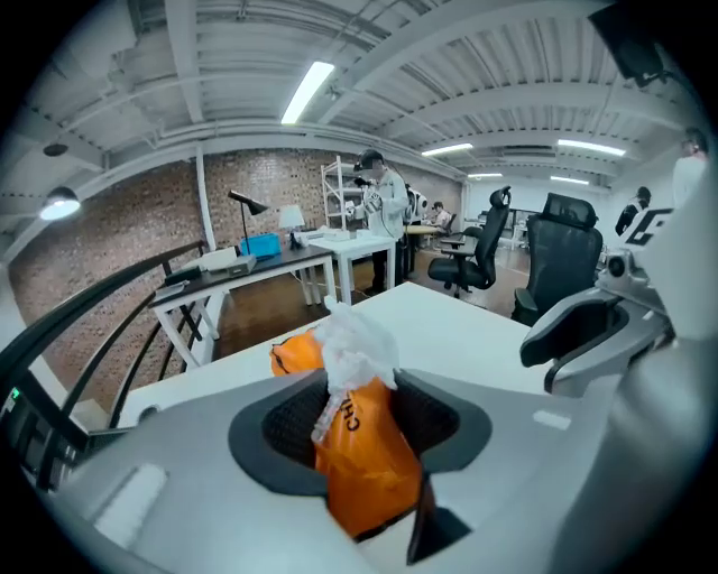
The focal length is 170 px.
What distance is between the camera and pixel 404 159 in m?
3.422

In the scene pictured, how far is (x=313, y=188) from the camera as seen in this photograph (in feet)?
8.922

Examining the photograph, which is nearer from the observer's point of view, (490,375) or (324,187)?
(490,375)

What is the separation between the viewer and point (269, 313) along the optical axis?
5.564 feet

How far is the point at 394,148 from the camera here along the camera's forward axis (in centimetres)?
320.3

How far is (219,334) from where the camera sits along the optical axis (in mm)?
1364

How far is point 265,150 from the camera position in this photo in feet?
6.644

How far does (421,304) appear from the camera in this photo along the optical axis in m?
0.416

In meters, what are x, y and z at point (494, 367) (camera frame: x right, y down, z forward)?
(0.222, 0.134, 0.221)

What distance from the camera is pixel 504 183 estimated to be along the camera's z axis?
342.4 centimetres

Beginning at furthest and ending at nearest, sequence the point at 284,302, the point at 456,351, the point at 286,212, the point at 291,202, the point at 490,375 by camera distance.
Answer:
the point at 291,202, the point at 284,302, the point at 286,212, the point at 456,351, the point at 490,375

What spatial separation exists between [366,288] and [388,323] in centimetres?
170.8

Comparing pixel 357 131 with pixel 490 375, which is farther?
pixel 357 131

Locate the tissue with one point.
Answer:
[353, 344]

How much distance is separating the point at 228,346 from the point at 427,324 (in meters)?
1.651

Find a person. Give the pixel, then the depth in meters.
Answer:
[386,203], 1.314 meters

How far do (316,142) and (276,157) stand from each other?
81.6 centimetres

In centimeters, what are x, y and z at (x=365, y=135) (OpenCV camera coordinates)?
(10.7, -310.1, 277.4)

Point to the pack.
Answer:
(366, 454)

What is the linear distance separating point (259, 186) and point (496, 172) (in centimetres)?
582.4
